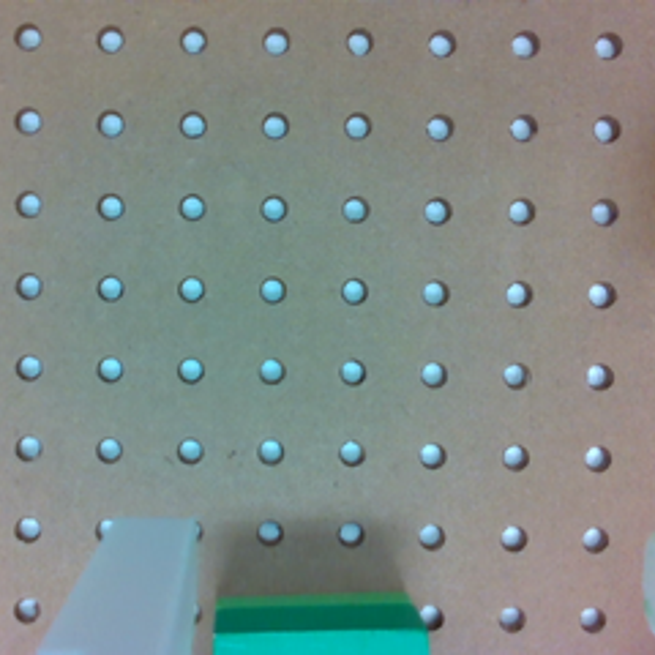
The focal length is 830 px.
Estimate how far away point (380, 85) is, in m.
0.258
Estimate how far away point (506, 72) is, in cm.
25.8
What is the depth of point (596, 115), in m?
0.259
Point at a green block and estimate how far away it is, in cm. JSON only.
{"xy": [312, 626], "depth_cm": 23.7}
